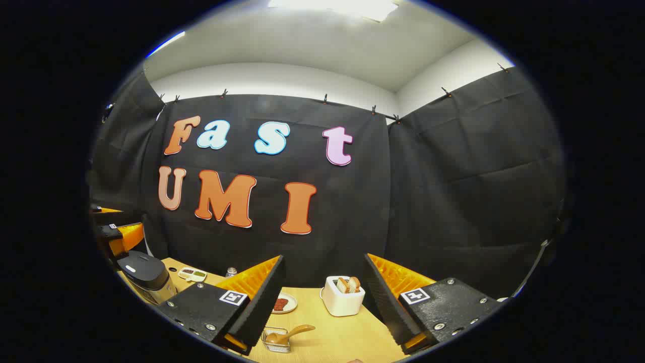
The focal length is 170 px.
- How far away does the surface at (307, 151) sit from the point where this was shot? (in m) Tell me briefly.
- 0.907 meters, roughly.
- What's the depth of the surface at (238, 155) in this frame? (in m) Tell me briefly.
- 0.805 meters from the camera.
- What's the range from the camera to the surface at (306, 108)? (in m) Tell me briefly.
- Roughly 0.976 meters.
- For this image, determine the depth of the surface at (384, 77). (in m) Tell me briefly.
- Depth: 1.653 meters.
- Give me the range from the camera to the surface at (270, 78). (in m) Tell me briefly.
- Roughly 1.253 meters from the viewpoint.
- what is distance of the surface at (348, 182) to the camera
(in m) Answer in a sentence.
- Its depth is about 0.925 meters.
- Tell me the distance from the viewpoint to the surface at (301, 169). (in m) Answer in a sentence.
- That's 0.875 meters.
